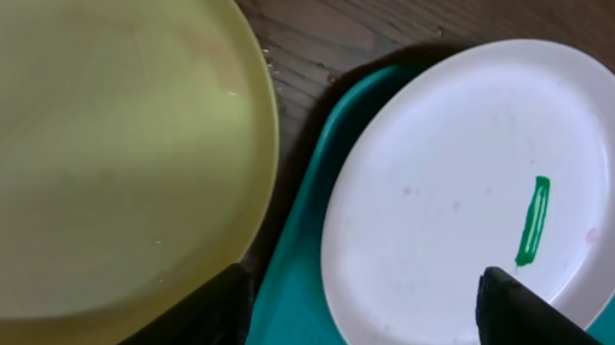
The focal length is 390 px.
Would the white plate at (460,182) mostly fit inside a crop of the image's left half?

no

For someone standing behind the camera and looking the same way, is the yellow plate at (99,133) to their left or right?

left

